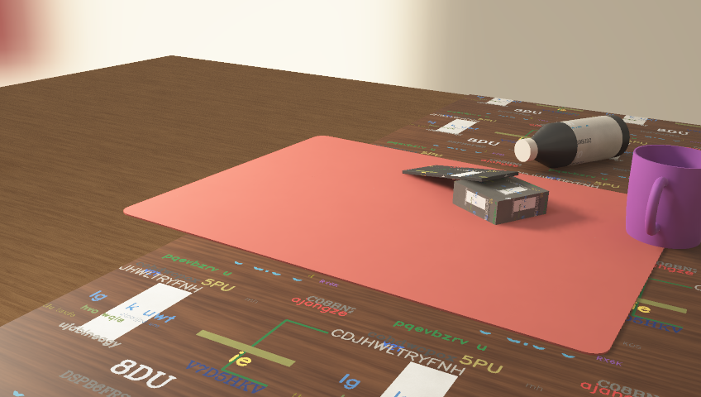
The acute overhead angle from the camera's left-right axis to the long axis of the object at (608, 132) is 31°.
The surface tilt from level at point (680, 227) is 85°.
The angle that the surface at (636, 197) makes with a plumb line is 3°.
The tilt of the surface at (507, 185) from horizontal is 0°.
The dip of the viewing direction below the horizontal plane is 20°.
